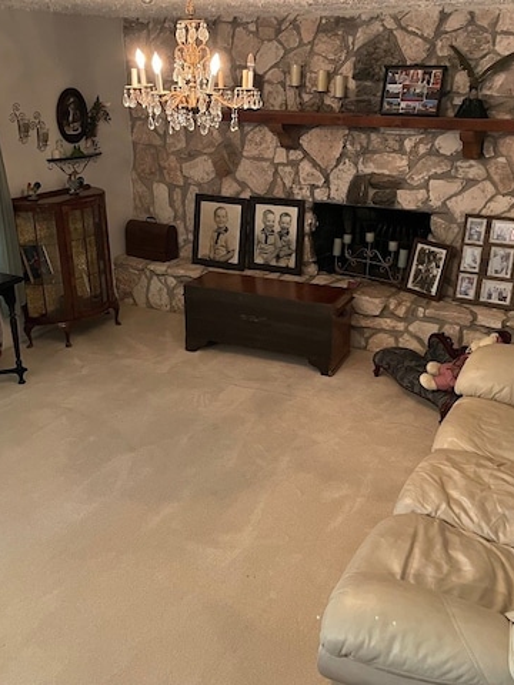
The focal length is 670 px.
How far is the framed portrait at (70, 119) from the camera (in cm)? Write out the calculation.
Endpoints: (70, 87), (73, 144)
Physical size ≈ 41.0 cm
Size in the image = √((73 − 70)² + (144 − 87)²) = 57 px
Distance = focal length × physical size ÷ size in the image = 670 × 41.0 ÷ 57 = 481.9 cm
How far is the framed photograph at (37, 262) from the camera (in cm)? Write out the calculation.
Endpoints: (32, 244), (42, 280)
Physical size ≈ 25.9 cm
Size in the image = √((42 − 32)² + (280 − 244)²) = 37 px
Distance = focal length × physical size ÷ size in the image = 670 × 25.9 ÷ 37 = 469.0 cm
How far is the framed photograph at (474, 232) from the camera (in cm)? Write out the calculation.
Endpoints: (477, 216), (474, 244)
Physical size ≈ 18.5 cm
Size in the image = √((477 − 474)² + (244 − 216)²) = 28 px
Distance = focal length × physical size ÷ size in the image = 670 × 18.5 ÷ 28 = 442.7 cm
